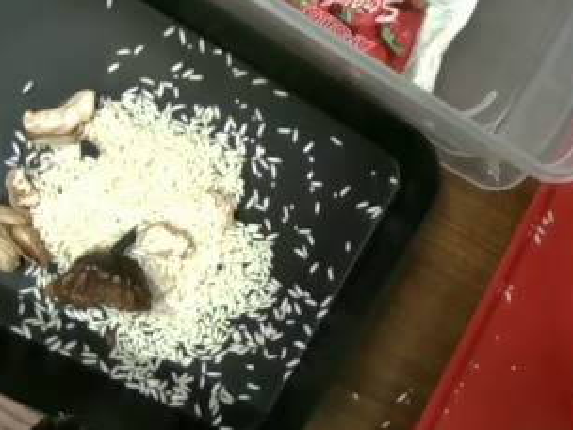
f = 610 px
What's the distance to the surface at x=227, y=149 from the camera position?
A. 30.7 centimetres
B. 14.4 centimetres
A

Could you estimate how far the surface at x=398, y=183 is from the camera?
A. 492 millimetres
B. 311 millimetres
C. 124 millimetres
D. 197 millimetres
B

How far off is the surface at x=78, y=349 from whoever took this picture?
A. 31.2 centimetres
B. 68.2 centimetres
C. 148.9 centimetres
A

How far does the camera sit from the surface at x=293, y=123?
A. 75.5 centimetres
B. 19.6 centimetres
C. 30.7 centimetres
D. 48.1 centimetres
C

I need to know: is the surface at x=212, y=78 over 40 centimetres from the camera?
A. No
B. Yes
A

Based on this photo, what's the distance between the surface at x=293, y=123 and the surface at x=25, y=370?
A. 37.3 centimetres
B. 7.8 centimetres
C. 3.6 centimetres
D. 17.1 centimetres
D

